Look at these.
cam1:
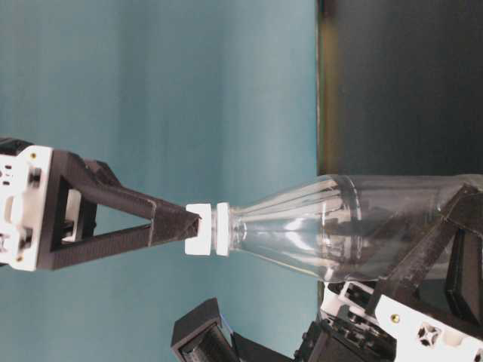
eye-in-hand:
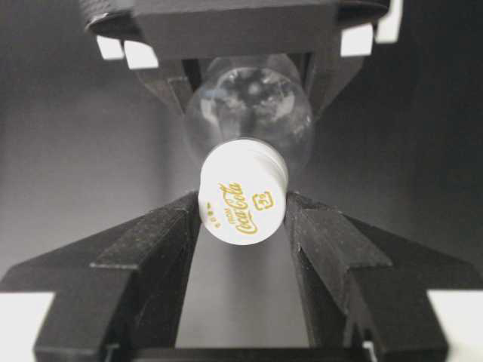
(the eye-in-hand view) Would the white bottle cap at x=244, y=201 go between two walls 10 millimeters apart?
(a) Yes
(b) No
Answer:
(b)
